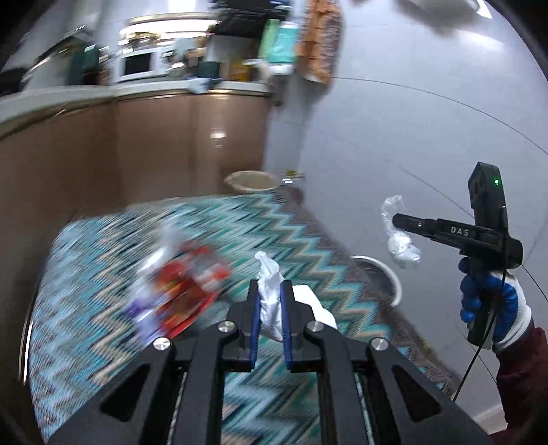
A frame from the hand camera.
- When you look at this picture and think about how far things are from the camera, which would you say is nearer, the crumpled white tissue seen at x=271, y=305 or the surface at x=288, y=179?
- The crumpled white tissue seen at x=271, y=305.
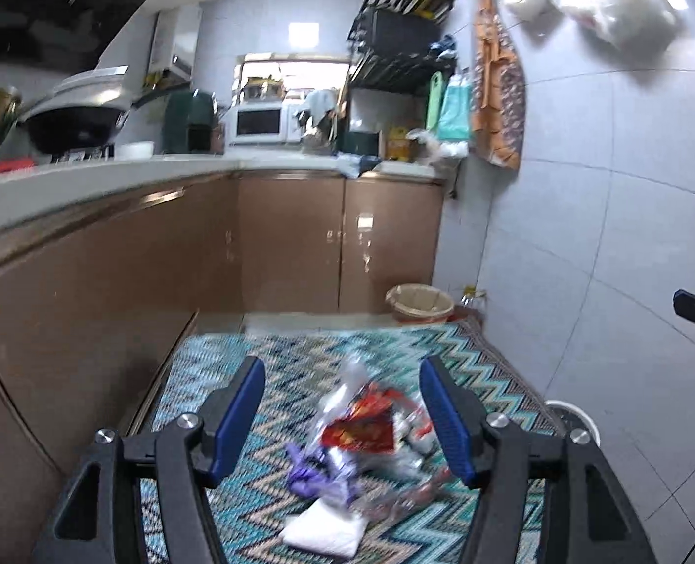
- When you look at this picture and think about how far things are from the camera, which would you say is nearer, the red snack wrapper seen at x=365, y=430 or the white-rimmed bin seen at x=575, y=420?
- The red snack wrapper.
